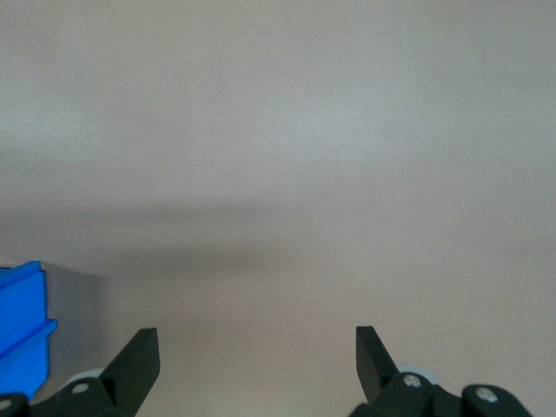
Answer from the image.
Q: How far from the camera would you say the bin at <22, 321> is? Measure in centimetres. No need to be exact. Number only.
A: 58
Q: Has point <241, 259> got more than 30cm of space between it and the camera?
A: yep
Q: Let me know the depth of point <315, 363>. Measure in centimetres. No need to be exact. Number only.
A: 67
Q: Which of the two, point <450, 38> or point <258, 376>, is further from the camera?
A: point <258, 376>
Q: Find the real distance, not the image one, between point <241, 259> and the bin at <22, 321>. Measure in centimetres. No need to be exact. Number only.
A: 39
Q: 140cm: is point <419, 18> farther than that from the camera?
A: nope
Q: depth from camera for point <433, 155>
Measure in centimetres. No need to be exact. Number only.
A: 61
